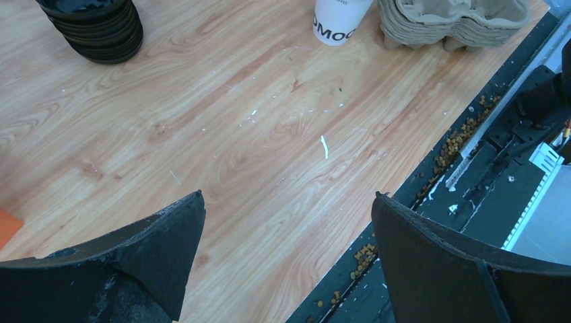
distance camera to the spot at [80, 101]: 37 centimeters
depth of the spot at [41, 221]: 32 centimeters
depth to the spot at [337, 54]: 45 centimeters
the spot at [215, 68] depth: 41 centimeters
the spot at [16, 30] depth value: 38 centimeters
depth to the spot at [158, 61]: 40 centimeters
